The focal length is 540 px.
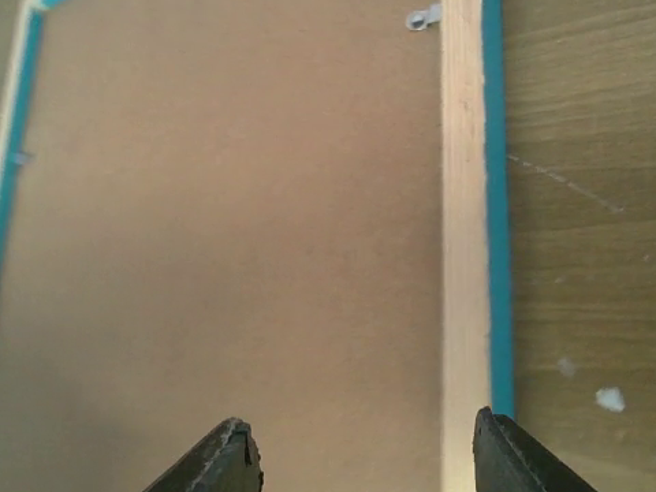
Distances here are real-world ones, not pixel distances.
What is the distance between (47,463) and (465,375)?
0.244 m

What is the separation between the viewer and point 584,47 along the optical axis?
0.168 metres

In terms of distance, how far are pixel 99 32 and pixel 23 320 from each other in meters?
0.188

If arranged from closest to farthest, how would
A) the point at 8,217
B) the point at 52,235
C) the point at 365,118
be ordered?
the point at 365,118 → the point at 52,235 → the point at 8,217

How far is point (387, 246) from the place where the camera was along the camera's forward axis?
0.194 metres

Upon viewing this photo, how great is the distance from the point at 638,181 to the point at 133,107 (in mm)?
265

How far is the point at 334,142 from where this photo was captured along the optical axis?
0.217m

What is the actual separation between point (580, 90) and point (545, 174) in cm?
2.9

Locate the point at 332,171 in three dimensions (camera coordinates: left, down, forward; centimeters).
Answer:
(-0.2, -2.9, 21.4)

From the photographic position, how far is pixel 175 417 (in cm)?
23.6

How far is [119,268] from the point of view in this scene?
287 mm

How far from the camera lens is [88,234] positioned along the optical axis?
0.312 meters

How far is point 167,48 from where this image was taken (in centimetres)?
30.5

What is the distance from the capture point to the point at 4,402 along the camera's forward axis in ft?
1.070

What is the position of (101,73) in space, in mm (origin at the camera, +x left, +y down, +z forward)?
(140, -107, 342)

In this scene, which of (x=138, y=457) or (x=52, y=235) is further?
(x=52, y=235)

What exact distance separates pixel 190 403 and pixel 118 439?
0.173ft

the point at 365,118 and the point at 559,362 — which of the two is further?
the point at 365,118

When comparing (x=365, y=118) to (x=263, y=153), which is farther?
(x=263, y=153)

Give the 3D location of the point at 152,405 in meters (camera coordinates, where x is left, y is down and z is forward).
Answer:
(0.080, 0.073, 0.248)

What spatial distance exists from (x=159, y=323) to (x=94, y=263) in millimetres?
70

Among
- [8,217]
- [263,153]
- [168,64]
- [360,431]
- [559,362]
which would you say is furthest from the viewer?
[8,217]

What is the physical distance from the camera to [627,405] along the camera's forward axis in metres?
0.139
